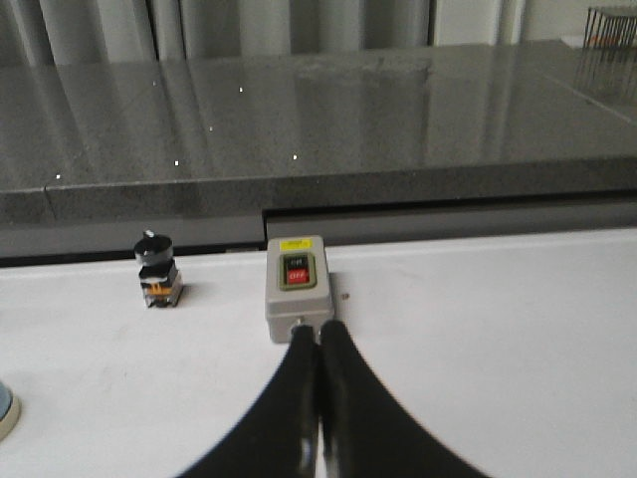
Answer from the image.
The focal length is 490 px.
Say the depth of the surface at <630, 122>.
About 61.8 centimeters.

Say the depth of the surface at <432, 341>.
About 43.7 centimeters.

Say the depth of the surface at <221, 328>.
About 46.4 centimeters.

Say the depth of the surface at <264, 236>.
About 57.6 centimeters.

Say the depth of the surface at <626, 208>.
About 57.4 centimeters.

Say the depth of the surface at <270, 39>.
About 107.0 centimeters.

